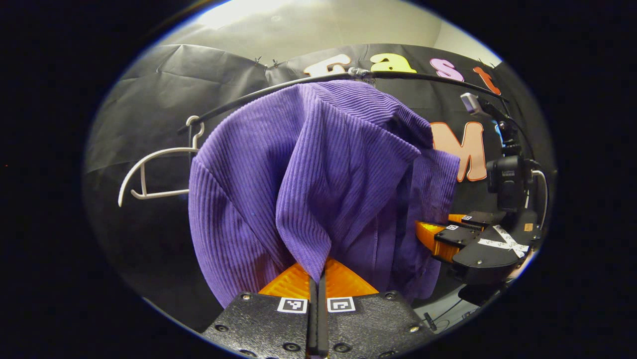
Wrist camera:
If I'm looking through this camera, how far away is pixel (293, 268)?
The depth is 10.7 cm.
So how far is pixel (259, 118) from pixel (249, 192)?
Somewhere around 6.5 cm.
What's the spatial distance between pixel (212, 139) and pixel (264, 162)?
Just about 4.6 cm.
